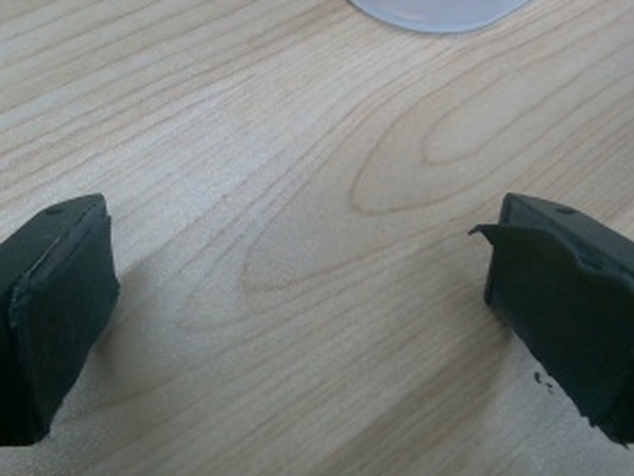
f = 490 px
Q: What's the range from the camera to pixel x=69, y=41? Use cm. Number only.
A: 12.5
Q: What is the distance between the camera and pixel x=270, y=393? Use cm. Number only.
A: 9.4
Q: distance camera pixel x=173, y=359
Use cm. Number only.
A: 9.4
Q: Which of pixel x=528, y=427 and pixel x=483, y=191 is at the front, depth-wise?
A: pixel x=528, y=427
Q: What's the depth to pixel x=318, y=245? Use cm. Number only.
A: 10.7
